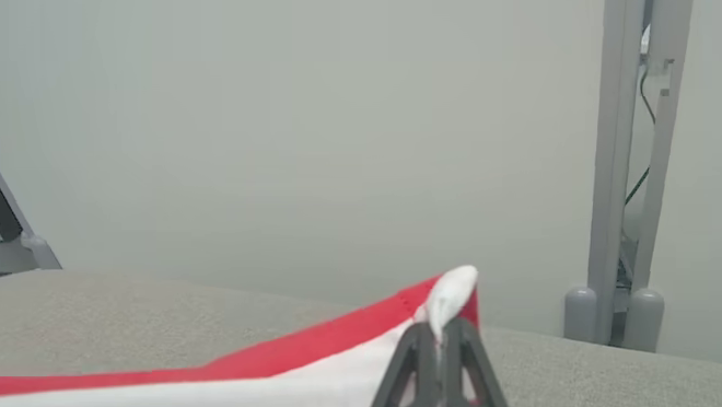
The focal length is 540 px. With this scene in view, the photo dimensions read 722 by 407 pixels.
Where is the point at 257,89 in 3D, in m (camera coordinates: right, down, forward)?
(-0.122, -0.134, 0.699)

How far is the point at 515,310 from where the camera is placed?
0.665 metres

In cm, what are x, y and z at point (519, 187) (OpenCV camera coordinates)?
(17.7, -1.9, 59.9)

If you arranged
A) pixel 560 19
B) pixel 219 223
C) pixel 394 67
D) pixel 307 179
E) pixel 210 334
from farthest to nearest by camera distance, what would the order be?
pixel 219 223 > pixel 307 179 > pixel 394 67 > pixel 560 19 > pixel 210 334

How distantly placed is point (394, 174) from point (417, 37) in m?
0.157

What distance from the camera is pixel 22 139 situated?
0.930m

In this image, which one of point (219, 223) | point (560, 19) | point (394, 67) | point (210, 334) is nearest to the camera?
point (210, 334)

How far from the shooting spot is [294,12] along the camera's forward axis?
2.084 ft

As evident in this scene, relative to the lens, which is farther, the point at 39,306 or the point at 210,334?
the point at 39,306

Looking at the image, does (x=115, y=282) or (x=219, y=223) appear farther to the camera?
(x=219, y=223)

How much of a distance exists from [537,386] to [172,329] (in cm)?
29.8

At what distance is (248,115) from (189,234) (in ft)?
0.808

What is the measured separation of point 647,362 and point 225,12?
57.8cm

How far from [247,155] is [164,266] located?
29.6 cm

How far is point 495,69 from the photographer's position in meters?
0.563

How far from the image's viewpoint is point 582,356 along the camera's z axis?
1.171ft

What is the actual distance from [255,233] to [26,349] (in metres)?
0.370

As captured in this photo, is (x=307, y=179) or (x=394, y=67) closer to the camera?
(x=394, y=67)

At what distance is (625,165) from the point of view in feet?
1.788

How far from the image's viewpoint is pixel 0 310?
55.5 centimetres

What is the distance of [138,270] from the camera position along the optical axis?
95.7cm

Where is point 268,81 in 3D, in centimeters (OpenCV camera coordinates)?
(-10.7, -14.1, 68.6)

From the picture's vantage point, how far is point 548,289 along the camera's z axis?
2.080ft
